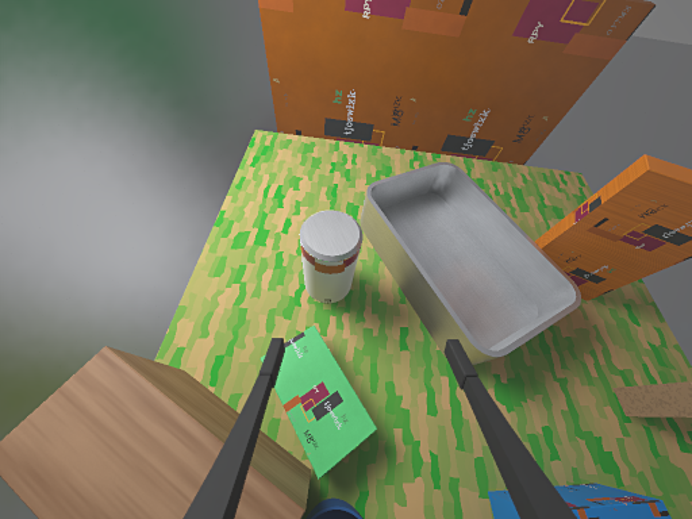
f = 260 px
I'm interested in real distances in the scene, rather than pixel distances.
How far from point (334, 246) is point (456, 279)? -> 8.8 in
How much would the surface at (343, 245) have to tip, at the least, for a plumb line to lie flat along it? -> 89°
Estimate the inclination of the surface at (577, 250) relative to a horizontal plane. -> 90°
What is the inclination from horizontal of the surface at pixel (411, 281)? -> 90°
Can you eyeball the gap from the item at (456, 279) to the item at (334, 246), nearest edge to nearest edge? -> 2.3 in
